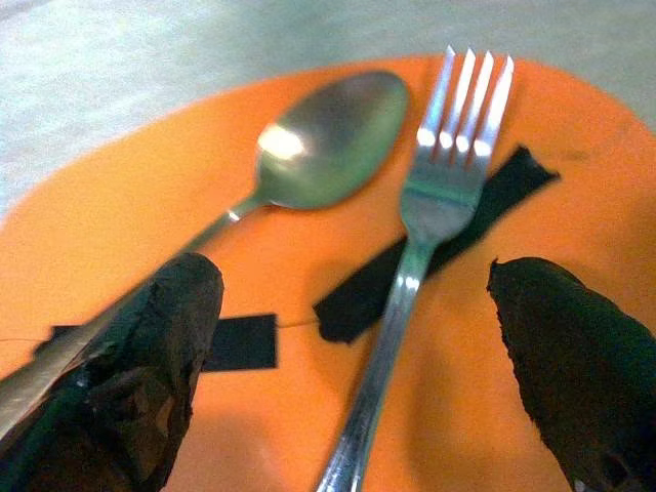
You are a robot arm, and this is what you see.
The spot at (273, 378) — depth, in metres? approx. 0.119m
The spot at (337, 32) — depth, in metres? approx. 0.162m
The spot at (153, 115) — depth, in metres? approx. 0.163m
